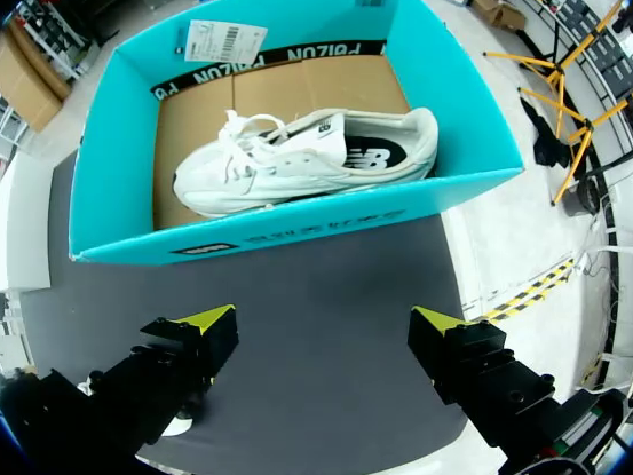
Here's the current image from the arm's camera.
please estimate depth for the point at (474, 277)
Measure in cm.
About 102.9 centimeters from the camera.
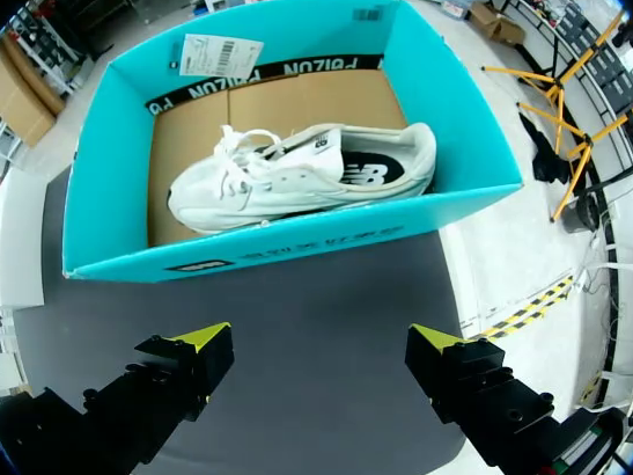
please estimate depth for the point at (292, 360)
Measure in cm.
About 26.5 centimeters from the camera.
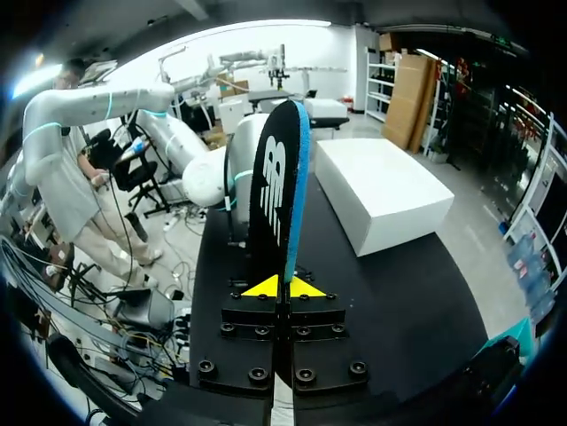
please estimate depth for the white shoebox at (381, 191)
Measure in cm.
About 38.5 centimeters from the camera.
